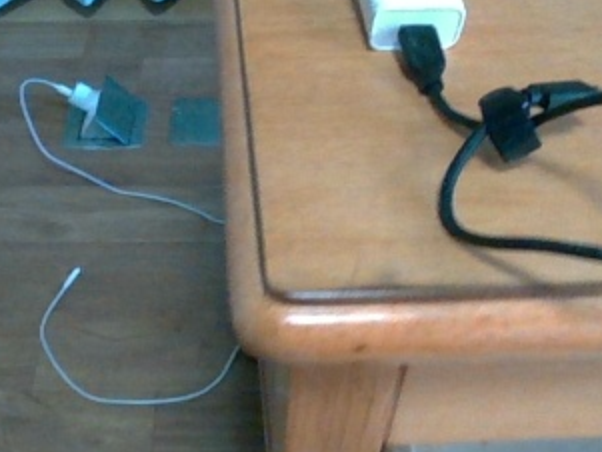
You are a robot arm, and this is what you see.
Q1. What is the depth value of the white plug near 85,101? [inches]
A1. Looks like 45.6 inches.

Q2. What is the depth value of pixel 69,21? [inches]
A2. Looks like 55.4 inches.

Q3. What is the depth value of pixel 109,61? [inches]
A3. Looks like 51.5 inches.

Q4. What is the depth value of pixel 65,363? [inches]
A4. Looks like 33.4 inches.

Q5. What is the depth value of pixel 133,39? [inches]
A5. Looks like 53.8 inches.

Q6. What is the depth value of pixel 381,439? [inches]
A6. Looks like 11.9 inches.

